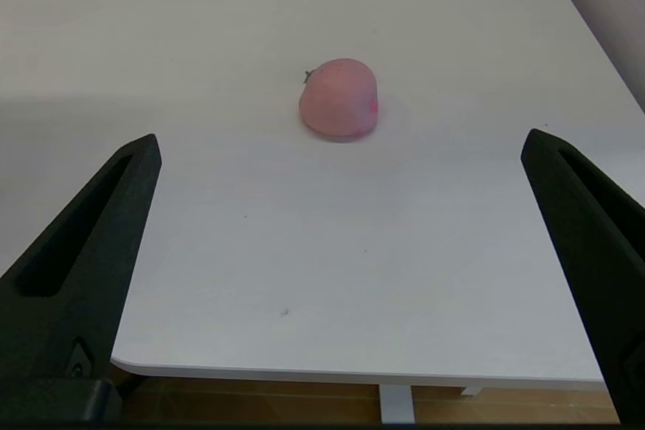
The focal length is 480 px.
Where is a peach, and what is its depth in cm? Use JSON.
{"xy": [340, 99], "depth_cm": 34.3}
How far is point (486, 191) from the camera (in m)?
0.323
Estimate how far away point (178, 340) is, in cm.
26.2
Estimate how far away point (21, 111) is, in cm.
39.7
